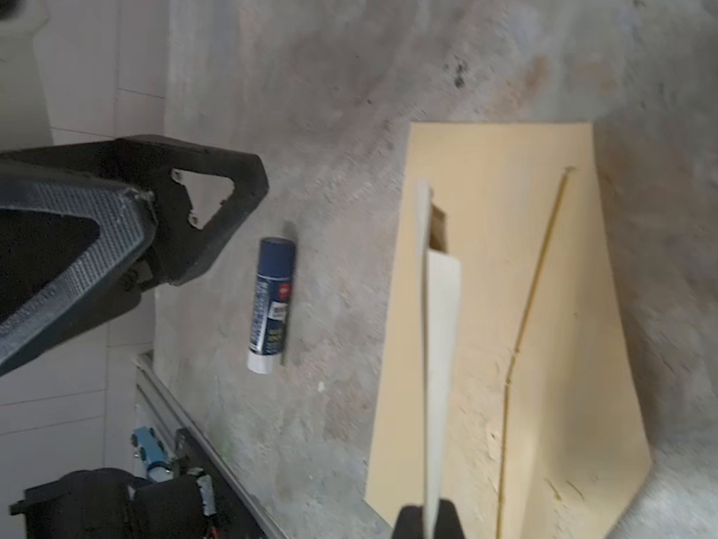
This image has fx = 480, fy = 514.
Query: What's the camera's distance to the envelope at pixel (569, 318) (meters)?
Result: 0.190
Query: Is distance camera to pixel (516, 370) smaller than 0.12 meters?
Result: No.
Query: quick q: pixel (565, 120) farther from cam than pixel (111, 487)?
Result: No.
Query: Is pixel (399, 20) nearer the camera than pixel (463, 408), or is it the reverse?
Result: pixel (463, 408)
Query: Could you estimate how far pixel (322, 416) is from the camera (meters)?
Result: 0.350
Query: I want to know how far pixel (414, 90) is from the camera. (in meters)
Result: 0.267
